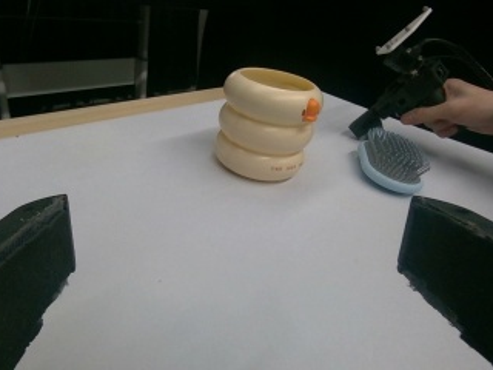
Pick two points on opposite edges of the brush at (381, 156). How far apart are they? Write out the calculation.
True size ≈ 7.8 cm
Edges: (359, 145), (419, 175)
Apparent size = √((419 − 359)² + (175 − 145)²) = 67 px
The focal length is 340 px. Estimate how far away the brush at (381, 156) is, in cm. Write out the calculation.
Distance = focal length × true size / apparent size = 340 × 7.8 / 67 = 39.6 cm
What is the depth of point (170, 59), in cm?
230.8
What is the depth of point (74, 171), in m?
0.324
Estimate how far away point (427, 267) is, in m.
0.080
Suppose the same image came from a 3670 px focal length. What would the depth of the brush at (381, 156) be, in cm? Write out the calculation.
Distance = focal length × true size / apparent size = 3670 × 7.8 / 67 = 427.3 cm
